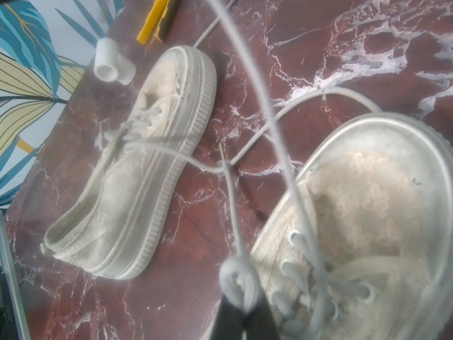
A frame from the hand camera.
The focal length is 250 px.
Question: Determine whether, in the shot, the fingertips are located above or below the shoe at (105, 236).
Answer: Below.

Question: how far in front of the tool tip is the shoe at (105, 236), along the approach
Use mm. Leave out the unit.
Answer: 112

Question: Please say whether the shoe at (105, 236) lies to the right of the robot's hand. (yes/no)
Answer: No.

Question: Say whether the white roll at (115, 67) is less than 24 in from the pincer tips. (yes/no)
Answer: Yes.

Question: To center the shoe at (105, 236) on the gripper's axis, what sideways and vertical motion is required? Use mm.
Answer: 125 left, 78 down

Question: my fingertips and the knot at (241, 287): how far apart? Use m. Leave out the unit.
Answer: 0.006

